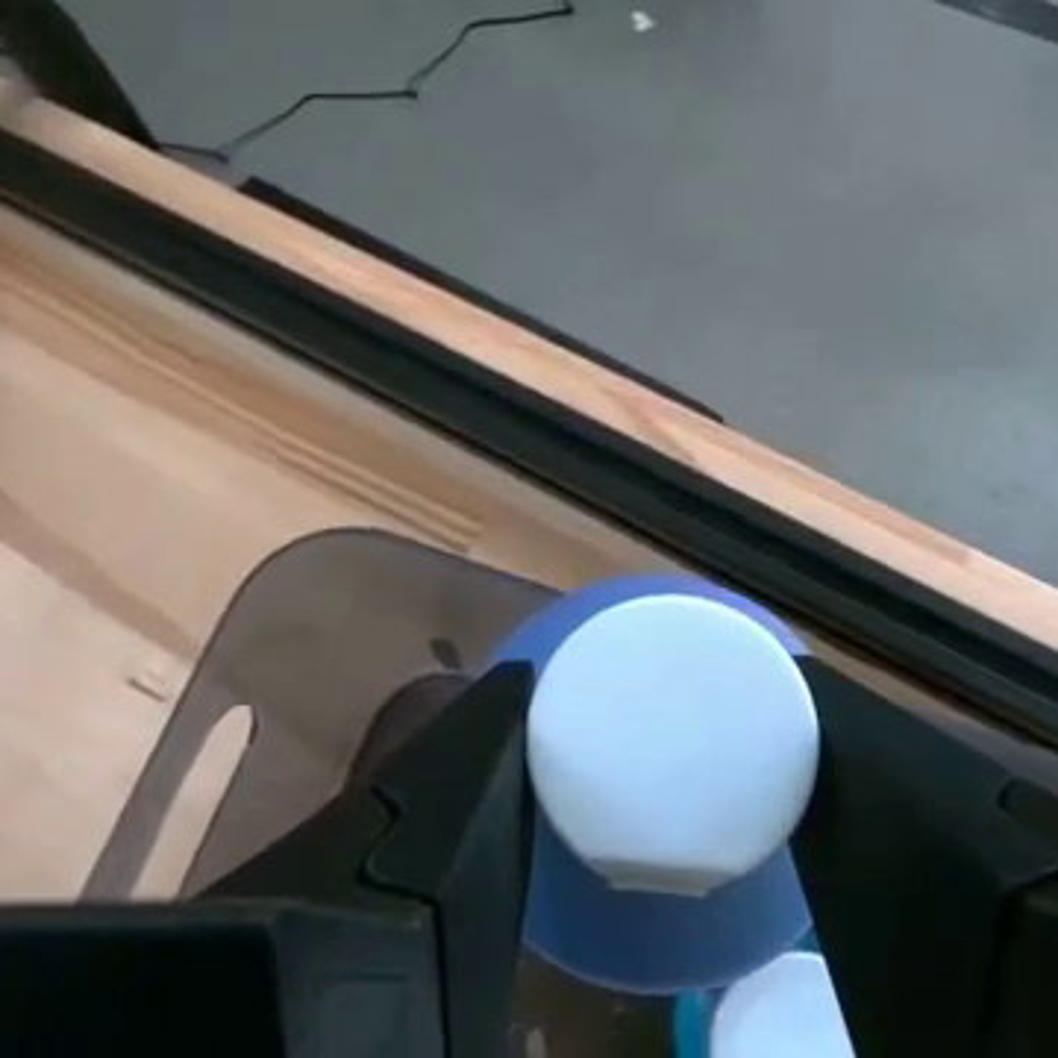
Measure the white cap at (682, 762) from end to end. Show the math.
Actual size ≈ 2.7 cm
Opposite edges: (606, 610), (739, 875)
Apparent size = √((739 − 606)² + (875 − 610)²) = 297 px
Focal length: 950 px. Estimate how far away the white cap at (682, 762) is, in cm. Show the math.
Depth = focal length × actual size / apparent size = 950 × 2.7 / 297 = 8.6 cm
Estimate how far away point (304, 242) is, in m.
0.315
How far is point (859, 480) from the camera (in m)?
1.172
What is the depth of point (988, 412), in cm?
119.5
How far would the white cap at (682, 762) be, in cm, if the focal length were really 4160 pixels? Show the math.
Depth = focal length × actual size / apparent size = 4160 × 2.7 / 297 = 37.8 cm
